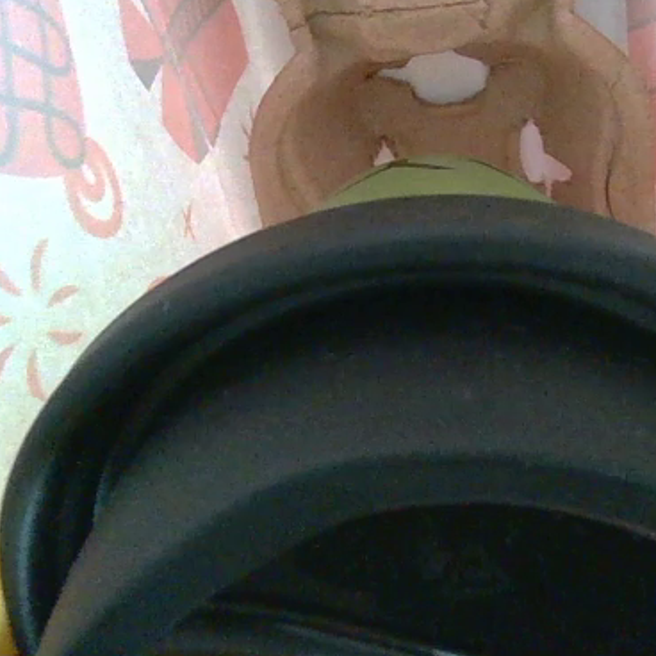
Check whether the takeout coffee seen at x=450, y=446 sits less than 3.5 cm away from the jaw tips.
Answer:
nope
